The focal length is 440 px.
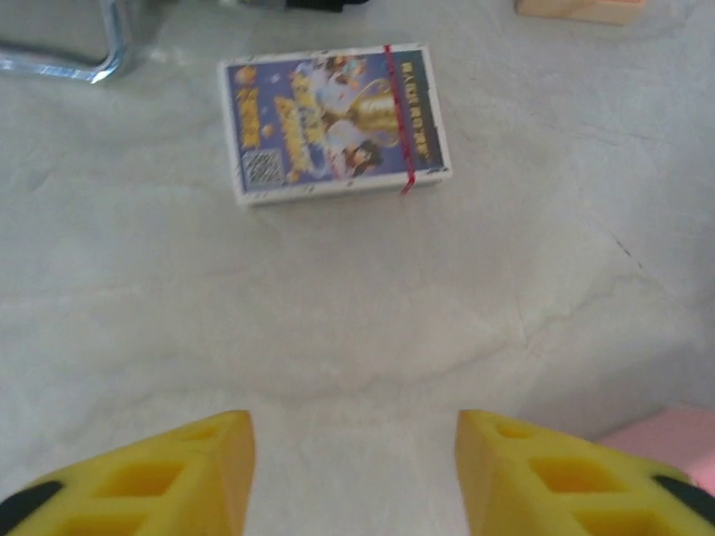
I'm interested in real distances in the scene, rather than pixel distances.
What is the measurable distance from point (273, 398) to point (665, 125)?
0.754 feet

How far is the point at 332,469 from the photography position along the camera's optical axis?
0.178m

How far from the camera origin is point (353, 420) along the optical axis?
0.181 meters

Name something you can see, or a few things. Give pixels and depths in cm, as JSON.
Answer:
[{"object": "blue-printed card pack", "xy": [335, 121], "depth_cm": 17.6}]

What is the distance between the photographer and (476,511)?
8.1 centimetres

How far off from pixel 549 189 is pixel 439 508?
150 millimetres

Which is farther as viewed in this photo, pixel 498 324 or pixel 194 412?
pixel 498 324

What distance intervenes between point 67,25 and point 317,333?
0.168m

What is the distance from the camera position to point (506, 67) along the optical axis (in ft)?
0.688

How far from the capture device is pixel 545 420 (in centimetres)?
19.2

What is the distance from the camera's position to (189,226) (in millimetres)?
182

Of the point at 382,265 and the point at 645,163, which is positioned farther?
the point at 645,163

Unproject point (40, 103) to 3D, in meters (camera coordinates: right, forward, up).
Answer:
(-0.128, 0.179, 0.069)

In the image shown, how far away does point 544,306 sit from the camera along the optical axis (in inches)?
7.80

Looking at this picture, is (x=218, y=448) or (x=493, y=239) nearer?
(x=218, y=448)

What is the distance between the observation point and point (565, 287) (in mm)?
200

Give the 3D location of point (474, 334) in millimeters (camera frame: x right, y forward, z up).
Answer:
(54, 192, -28)

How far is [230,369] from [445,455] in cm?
9.7
